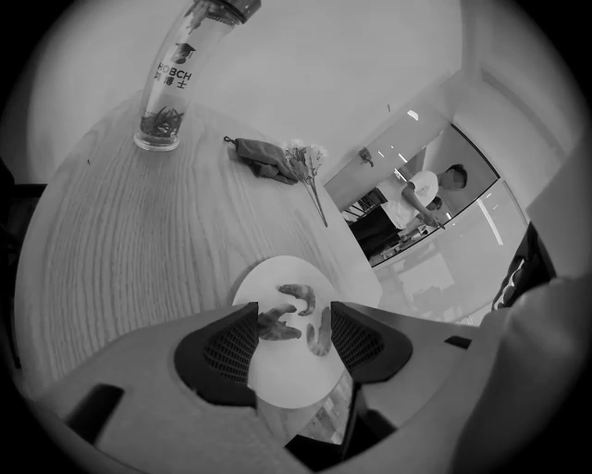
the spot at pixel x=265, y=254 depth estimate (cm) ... 15
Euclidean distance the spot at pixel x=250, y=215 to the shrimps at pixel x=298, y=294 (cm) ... 11
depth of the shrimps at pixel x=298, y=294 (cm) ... 14
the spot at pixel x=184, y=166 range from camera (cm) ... 13
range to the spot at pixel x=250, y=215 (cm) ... 17
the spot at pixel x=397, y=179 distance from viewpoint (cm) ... 274
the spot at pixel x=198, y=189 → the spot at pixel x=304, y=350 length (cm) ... 20
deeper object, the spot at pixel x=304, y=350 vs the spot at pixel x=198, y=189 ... spot at pixel x=198, y=189
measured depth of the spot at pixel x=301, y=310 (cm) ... 14
